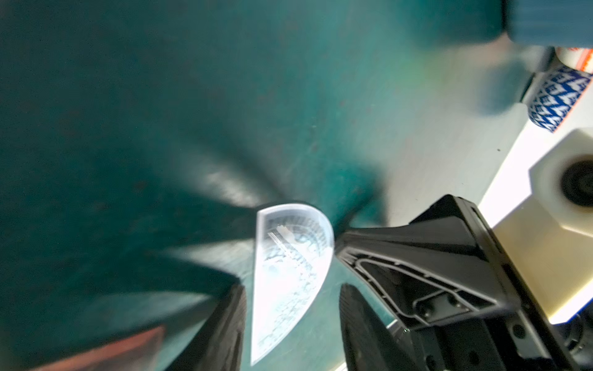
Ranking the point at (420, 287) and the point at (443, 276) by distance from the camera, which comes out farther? The point at (420, 287)
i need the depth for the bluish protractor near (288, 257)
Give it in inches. 4 inches
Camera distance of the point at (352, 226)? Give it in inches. 5 inches
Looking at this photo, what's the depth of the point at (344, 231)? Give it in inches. 5 inches
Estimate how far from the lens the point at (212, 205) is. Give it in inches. 3 inches
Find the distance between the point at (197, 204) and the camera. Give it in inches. 3 inches
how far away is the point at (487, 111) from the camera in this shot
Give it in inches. 10 inches
